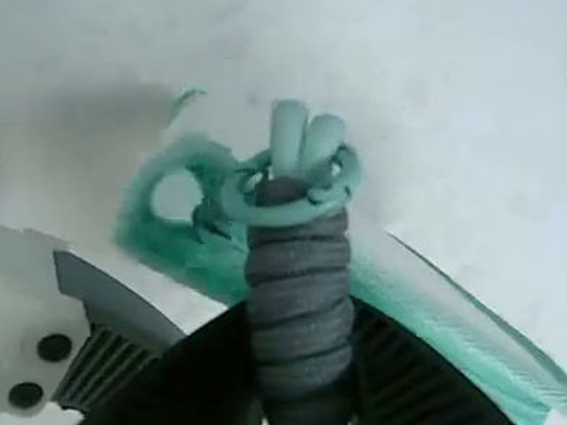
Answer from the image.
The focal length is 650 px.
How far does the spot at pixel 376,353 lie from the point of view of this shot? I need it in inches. 4.4 in from the camera.
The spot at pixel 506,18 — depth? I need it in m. The depth is 0.404 m.
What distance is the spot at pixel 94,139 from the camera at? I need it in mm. Maybe 344 mm.
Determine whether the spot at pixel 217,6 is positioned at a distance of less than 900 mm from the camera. yes
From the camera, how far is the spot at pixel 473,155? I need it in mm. 378 mm.
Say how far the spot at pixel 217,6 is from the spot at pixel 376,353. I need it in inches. About 11.9 in.
